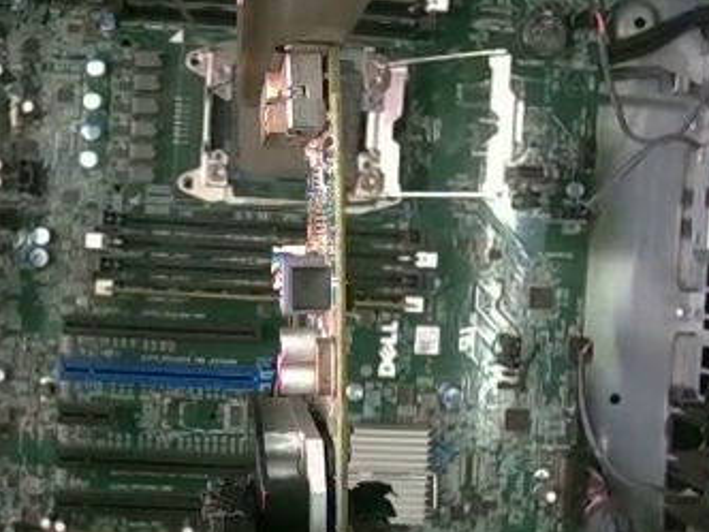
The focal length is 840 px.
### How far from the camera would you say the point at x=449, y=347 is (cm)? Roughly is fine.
~40 cm

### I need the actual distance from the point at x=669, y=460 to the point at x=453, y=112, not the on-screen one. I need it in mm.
~180 mm

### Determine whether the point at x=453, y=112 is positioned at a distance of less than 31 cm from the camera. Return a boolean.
false

